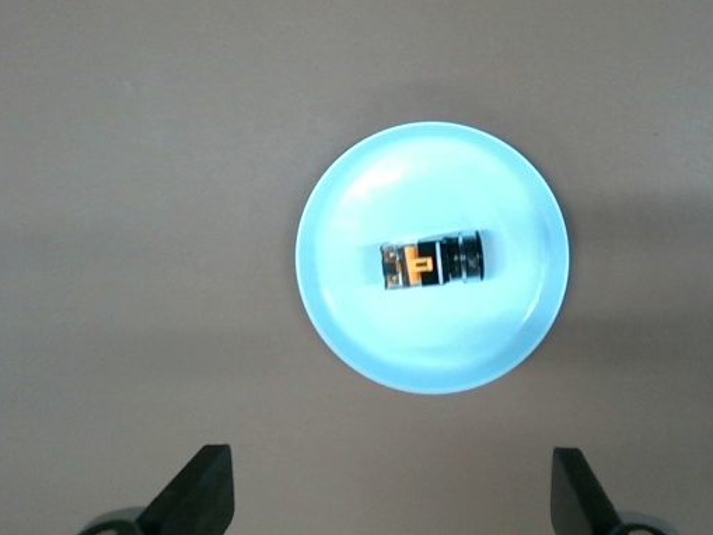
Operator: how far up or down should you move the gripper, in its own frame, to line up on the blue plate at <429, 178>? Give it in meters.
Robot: Up: 0.108 m
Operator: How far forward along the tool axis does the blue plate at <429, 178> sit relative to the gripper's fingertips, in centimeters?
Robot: Roughly 21.9 cm
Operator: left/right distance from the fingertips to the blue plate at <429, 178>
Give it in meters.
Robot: Right: 0.012 m
